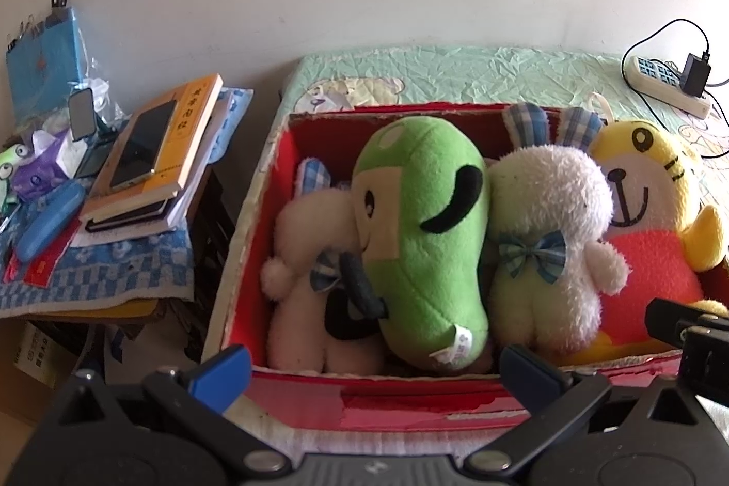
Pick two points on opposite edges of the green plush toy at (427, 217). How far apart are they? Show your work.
Real span ≈ 12.3 cm
Endpoints: (399, 357), (447, 121)
Span in the image = √((447 − 399)² + (357 − 121)²) = 241 px
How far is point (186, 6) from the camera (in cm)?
51.1
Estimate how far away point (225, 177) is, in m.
0.846
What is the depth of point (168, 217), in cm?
39.0
